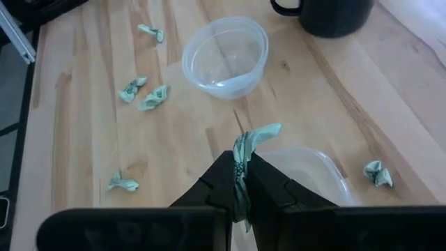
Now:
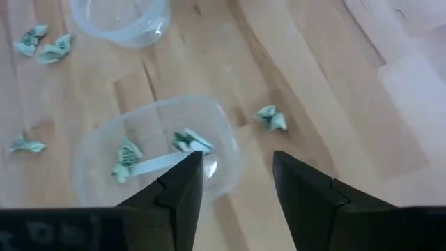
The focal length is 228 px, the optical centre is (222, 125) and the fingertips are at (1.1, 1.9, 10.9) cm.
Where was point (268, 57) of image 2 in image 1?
[362, 111]
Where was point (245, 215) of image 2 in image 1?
out of view
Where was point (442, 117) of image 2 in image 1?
out of view
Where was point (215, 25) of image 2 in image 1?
[305, 80]
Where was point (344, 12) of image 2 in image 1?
[441, 70]
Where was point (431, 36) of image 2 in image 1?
out of view
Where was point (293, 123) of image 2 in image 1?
[398, 180]
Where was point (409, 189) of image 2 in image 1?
out of view
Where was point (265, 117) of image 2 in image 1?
[371, 172]
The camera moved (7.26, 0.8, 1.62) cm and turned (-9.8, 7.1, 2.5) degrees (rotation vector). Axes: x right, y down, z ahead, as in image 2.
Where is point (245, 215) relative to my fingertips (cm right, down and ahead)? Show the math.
In image 1: out of view, so can't triangulate
Depth ~ 21.4 cm
Right of the camera = (x - centre x) * depth / focal length = (245 - 222) * 21.4 / 228 = 2.2 cm
Down from the camera = (y - centre y) * depth / focal length = (215 - 125) * 21.4 / 228 = 8.4 cm
From the fingertips = (right, down, depth) - fingertips = (2.2, 8.4, 21.4) - (1.1, 1.9, 10.9) = (1.1, 6.5, 10.5) cm
If I closed now, would that point be between the fingertips? no
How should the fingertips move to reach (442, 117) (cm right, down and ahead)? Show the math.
In image 1: out of view, so can't triangulate
Depth ~ 19.9 cm
Right of the camera ~ 19.5 cm
Down from the camera ~ -0.7 cm
From the fingertips = (right, down, depth) - fingertips = (19.5, -0.7, 19.9) - (1.1, 1.9, 10.9) = (18.4, -2.6, 9.0) cm
If I closed now, would that point be between the fingertips? no
